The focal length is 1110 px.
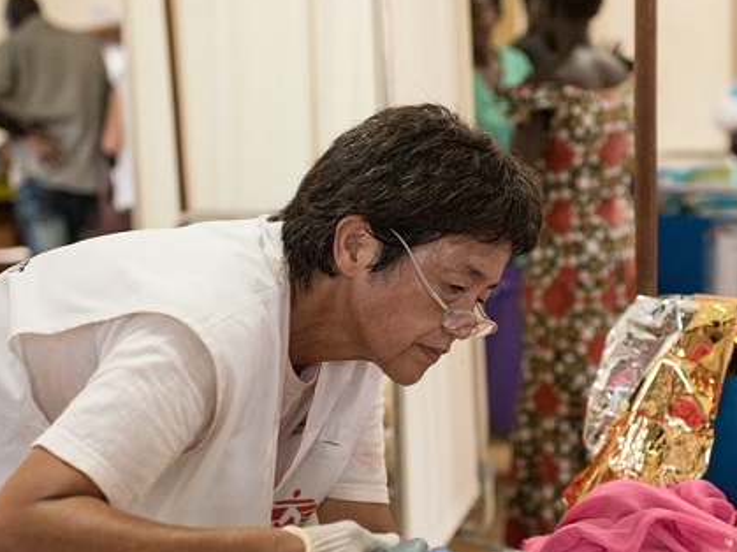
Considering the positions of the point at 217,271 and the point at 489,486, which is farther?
the point at 489,486

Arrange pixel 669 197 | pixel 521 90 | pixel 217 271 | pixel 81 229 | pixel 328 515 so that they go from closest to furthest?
1. pixel 217 271
2. pixel 328 515
3. pixel 521 90
4. pixel 669 197
5. pixel 81 229

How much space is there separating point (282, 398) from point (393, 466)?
171cm

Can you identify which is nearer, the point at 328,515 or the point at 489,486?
the point at 328,515

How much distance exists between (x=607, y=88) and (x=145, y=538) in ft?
8.65

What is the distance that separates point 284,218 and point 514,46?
2.75 meters

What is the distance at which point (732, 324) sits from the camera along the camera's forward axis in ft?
5.75

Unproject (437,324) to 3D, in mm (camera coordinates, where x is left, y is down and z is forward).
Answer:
(-85, 60, 1372)

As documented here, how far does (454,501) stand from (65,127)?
2856 mm

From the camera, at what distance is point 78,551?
104cm

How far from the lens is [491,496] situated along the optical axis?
348 centimetres

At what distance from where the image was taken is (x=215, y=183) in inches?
149

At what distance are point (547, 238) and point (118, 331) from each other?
2.27 m

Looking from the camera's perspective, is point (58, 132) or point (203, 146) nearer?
point (203, 146)

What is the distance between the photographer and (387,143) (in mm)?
1350

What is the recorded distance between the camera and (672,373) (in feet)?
5.80

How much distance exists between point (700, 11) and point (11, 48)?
3.38m

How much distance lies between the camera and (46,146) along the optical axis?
5195mm

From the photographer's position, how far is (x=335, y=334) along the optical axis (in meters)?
1.41

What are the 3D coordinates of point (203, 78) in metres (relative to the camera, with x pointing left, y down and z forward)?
(0.54, -0.65, 3.72)

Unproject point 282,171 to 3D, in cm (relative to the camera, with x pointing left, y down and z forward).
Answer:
(28, -34, 364)

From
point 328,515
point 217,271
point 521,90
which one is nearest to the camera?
point 217,271

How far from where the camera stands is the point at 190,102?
3739 mm
